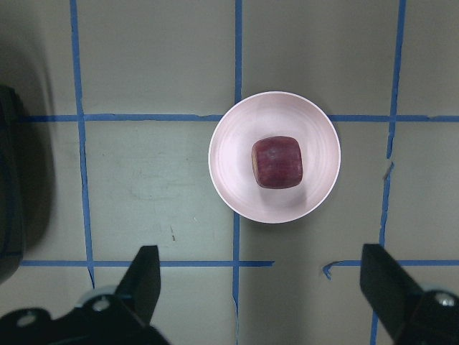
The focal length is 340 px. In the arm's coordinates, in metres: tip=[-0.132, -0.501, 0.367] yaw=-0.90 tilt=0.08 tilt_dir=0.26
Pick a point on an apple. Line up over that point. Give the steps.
Apple: pixel (277, 162)
Going straight down, the gripper lands at: (240, 165)
Error right in the picture ≈ 0.048 m
Error up in the picture ≈ 0.013 m
Picture right, in the arm's axes = (cos(yaw), sin(yaw)) = (cos(-0.90), sin(-0.90)) = (0.622, -0.783)
Picture up, in the arm's axes = (-sin(yaw), cos(yaw)) = (0.783, 0.622)
Move = error right × picture right + error up × picture up = 0.048 × (0.622, -0.783) + 0.013 × (0.783, 0.622) = (0.040, -0.029) m
Target = tip + move = (-0.132, -0.501) + (0.040, -0.029) = (-0.092, -0.530) m
Distance to move = √(0.040² + (-0.029)²) = 0.049 m
Lined up before the move (within 0.02 m)? 0.049 ≥ 0.02, so no
